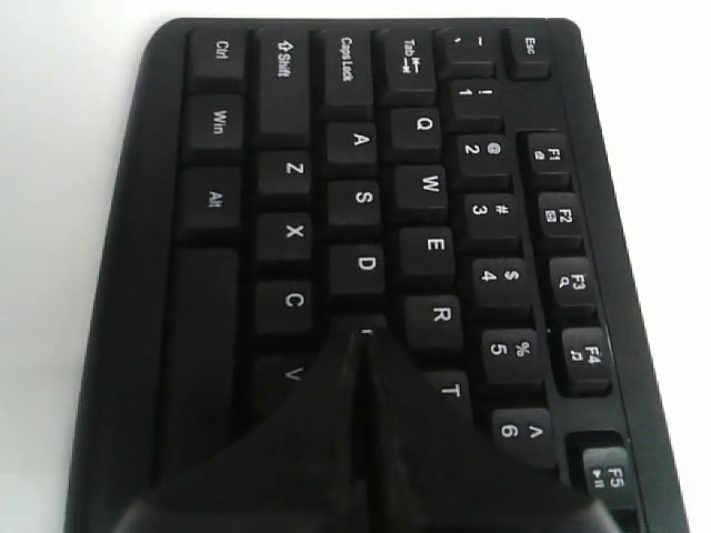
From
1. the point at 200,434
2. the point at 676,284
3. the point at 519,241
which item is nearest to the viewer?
the point at 200,434

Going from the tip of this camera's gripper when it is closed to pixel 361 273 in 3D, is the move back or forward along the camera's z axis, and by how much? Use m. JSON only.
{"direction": "forward", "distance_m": 0.022}

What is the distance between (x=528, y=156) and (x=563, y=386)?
64 millimetres

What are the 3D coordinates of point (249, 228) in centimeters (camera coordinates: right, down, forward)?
(-2.8, -0.4, 14.7)

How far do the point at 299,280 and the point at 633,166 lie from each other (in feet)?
0.394

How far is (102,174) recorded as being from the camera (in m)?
0.166

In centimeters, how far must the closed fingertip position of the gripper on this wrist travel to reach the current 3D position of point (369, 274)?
3.4

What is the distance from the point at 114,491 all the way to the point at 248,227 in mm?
69

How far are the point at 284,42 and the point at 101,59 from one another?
6.3 cm

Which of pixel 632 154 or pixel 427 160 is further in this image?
pixel 632 154

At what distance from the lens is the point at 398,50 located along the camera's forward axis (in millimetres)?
166

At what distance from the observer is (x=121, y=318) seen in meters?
0.140

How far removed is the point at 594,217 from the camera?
0.502 feet

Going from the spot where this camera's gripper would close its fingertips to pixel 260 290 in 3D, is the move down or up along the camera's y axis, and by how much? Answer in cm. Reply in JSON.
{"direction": "up", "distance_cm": 2.2}

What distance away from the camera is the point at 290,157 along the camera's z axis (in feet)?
0.499

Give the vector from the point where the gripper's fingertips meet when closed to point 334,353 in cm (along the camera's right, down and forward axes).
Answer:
(-0.5, -1.3, -1.9)

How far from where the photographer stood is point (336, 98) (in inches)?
6.25

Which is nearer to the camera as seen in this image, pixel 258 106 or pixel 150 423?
pixel 150 423

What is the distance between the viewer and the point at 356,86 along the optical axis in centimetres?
16.1

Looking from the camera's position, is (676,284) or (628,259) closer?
(628,259)

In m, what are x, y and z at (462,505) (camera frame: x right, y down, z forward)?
(0.010, 0.026, 0.054)

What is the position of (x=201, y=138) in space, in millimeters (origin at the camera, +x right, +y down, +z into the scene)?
(-43, -29, 153)

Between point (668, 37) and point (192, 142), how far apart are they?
17.3cm

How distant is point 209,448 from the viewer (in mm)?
127

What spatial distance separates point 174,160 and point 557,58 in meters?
0.120

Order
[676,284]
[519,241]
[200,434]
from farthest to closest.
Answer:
[676,284] → [519,241] → [200,434]

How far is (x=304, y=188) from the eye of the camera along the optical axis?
0.149m
